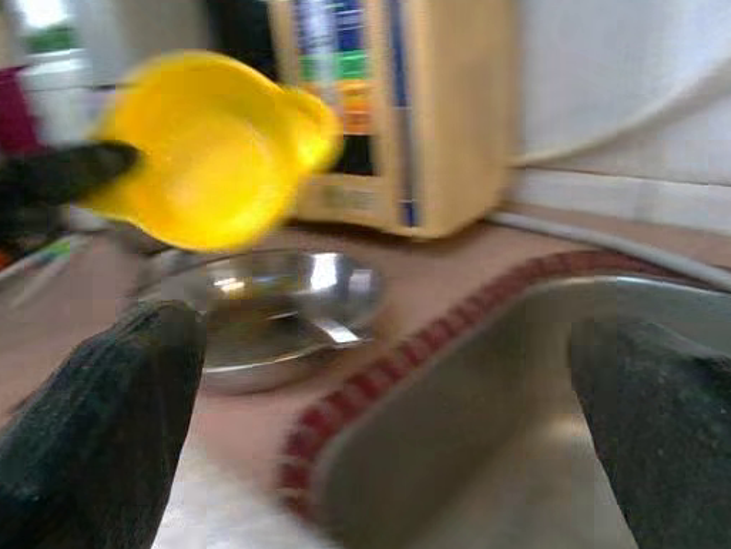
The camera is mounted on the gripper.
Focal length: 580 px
Seen from the camera, the point at (x=644, y=52) lies at a depth of 0.43 meters.
The point at (x=469, y=311) and the point at (x=644, y=52) sit about 0.24 meters from each other.
In the real scene, the point at (x=620, y=94) and the point at (x=376, y=60) are separated by 0.20 meters, point to point.
From the lens, the point at (x=620, y=94) is about 0.45 meters away.
The scene depth at the point at (x=710, y=459) is 0.07 meters.
The direct distance between the point at (x=637, y=267) and the point at (x=710, y=459) works out to 0.38 meters.
The point at (x=637, y=267) appears at a camera distance of 0.41 meters.
The camera sees the point at (x=469, y=311) at a depth of 0.37 meters.
